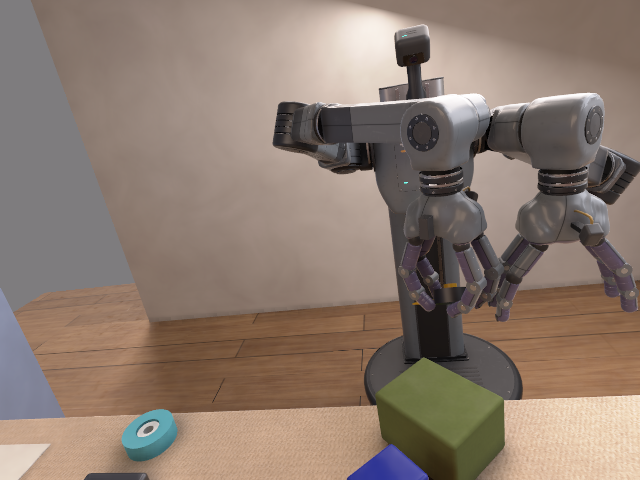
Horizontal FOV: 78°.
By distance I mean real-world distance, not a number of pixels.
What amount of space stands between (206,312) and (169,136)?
1.246 m

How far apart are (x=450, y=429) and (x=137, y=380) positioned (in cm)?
216.3

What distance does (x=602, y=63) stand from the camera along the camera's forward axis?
1985 mm

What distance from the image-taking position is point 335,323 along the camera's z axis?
2486mm

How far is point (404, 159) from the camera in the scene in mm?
1146

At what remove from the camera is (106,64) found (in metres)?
2.304

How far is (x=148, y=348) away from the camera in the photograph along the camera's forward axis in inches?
102.15

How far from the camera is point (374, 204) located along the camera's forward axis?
2.398 m

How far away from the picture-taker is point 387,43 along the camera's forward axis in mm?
2077

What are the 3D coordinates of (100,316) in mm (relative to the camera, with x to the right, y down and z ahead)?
(-1788, 623, 3192)

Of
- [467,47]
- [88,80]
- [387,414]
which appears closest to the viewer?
[387,414]

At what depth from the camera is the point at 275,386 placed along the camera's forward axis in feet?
6.643

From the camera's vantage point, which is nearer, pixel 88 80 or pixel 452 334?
pixel 452 334

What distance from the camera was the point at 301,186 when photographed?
2.417m

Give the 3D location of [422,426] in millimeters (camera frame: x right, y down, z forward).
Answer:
(163, 297, 624)

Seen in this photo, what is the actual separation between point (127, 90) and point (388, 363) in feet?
6.999

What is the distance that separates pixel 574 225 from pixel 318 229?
2018mm

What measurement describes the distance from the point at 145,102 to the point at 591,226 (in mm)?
2465

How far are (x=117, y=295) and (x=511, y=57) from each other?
3.520m

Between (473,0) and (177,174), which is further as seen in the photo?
(177,174)

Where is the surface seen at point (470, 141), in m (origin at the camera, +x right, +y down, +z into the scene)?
(0.201, -0.132, 0.524)

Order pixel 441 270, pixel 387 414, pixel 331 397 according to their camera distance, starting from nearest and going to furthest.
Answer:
1. pixel 387 414
2. pixel 441 270
3. pixel 331 397

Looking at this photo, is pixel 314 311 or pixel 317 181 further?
pixel 314 311
